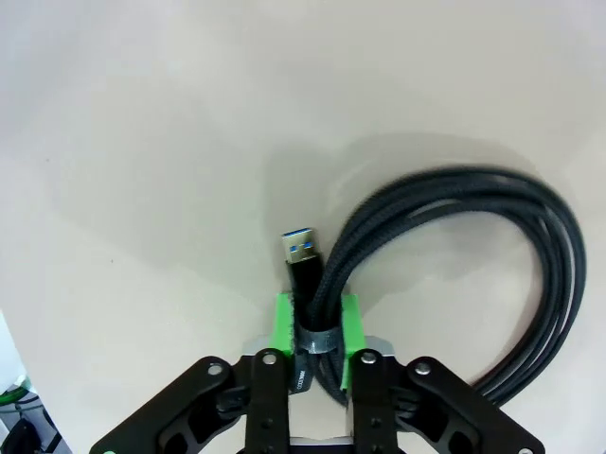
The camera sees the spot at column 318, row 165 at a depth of 13.4cm.
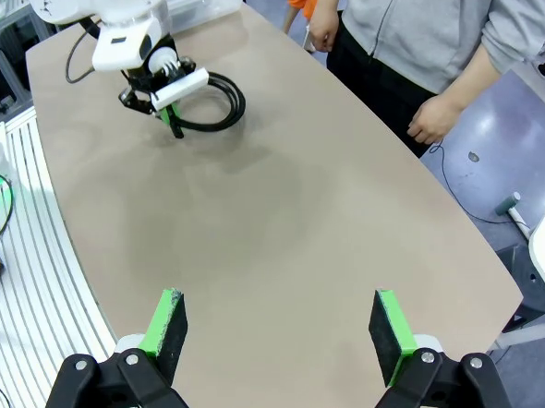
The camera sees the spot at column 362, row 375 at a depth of 41.4cm.
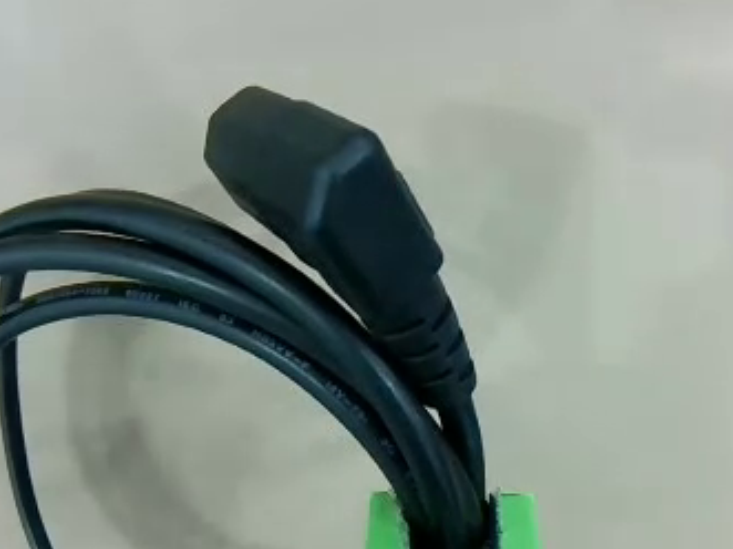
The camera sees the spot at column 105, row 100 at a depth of 21.6cm.
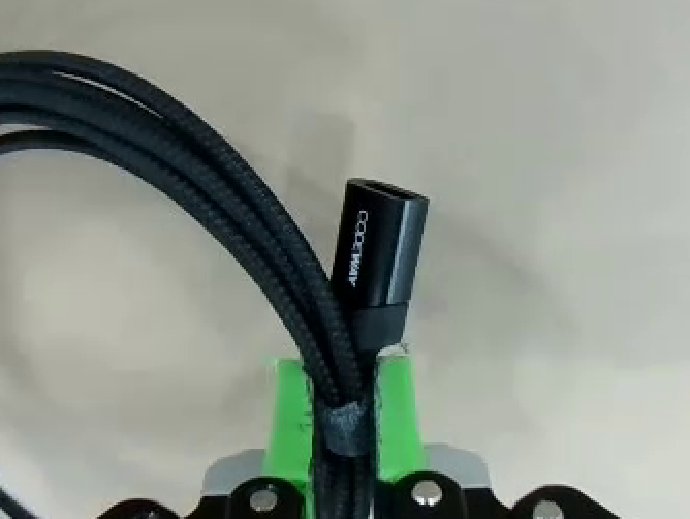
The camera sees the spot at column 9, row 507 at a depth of 19.5cm.
